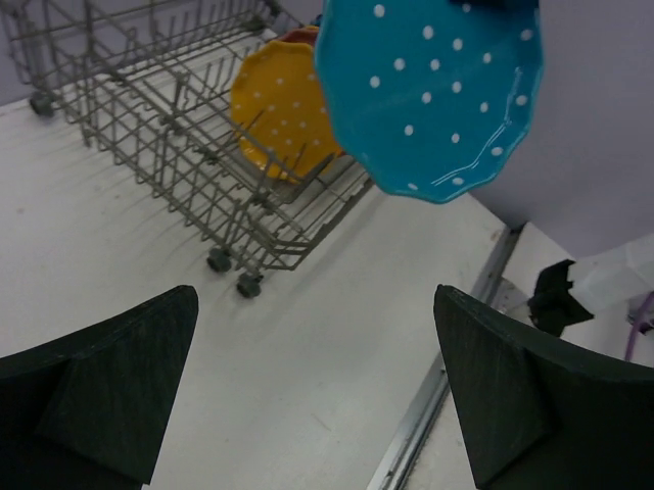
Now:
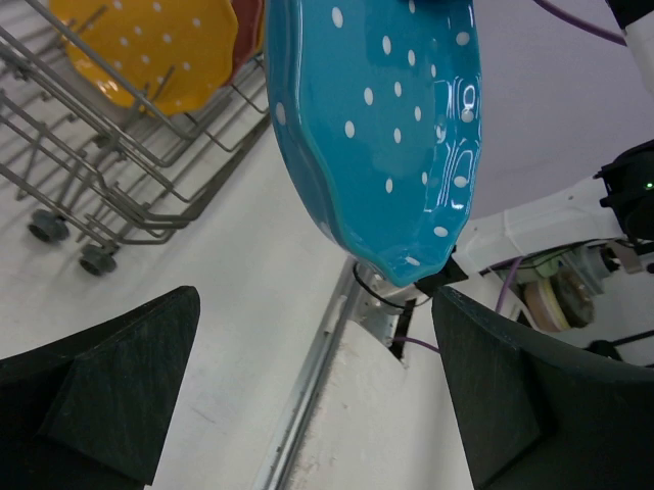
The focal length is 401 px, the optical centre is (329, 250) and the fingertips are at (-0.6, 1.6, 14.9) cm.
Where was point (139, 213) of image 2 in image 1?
[272, 241]
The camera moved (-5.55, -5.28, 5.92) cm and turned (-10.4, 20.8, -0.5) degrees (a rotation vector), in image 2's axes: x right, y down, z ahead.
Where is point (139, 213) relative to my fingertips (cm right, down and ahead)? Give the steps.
Same point in image 1: (272, 241)
Lens distortion: small
Without the rotation = (272, 241) rotated by (10.4, -20.8, 0.5) degrees = (104, 159)
Shift in y = 159 - 213 = -54 px
Pixels from centre = 159 - 250 = -91 px
Depth = (focal length * move down - pixels from centre * move ahead) / shift = (401 * (-5.28) - (-91) * 5.92) / (-54) = (-2117.28 - (-538.72)) / (-54) = -1578.56 / (-54) = 29.2 cm
Right of the camera = (x - centre x) * depth / focal length = (139 - 329) * 29.2 / 401 = -13.8 cm
Down from the camera = (y - centre y) * depth / focal length = (213 - 250) * 29.2 / 401 = -2.7 cm
From the fingertips = (right, down, depth) - fingertips = (-13.8, -2.7, 29.2) - (-0.6, 1.6, 14.9) = (-13.2, -4.3, 14.3) cm
Between the fingers? no
